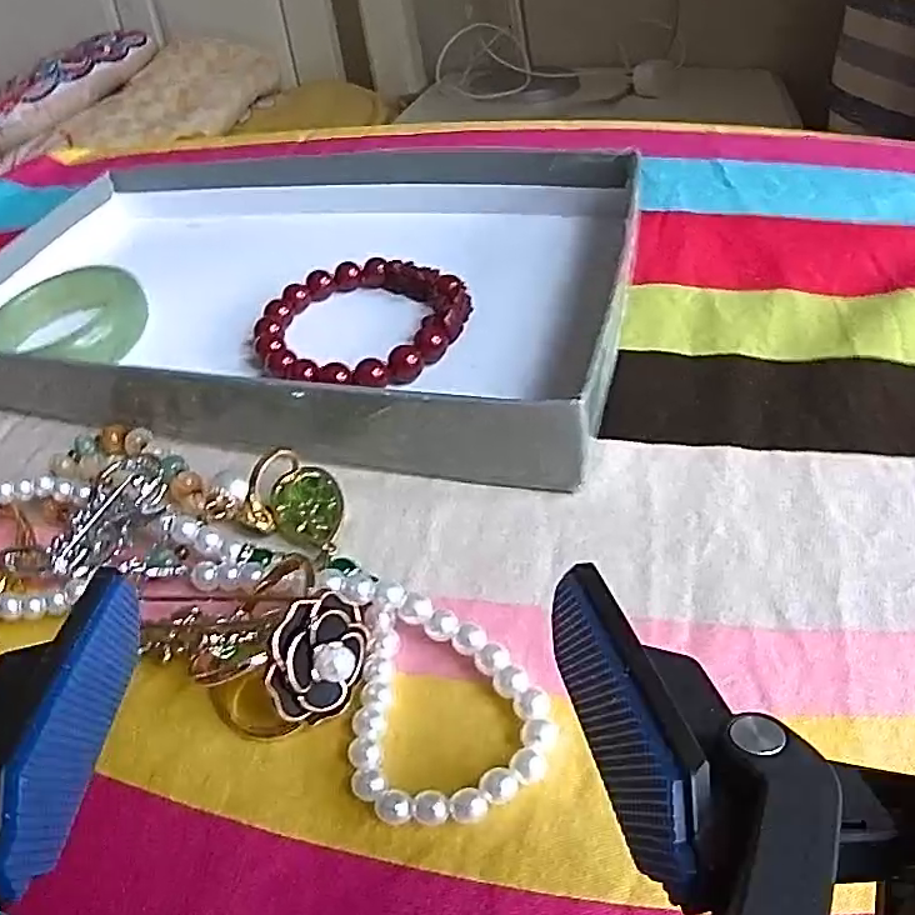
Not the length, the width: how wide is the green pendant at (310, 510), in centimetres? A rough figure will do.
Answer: 2 centimetres wide.
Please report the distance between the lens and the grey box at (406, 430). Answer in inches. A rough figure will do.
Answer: The camera is 8 inches from the grey box at (406, 430).
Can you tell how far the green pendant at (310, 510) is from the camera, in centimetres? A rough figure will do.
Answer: About 21 centimetres.
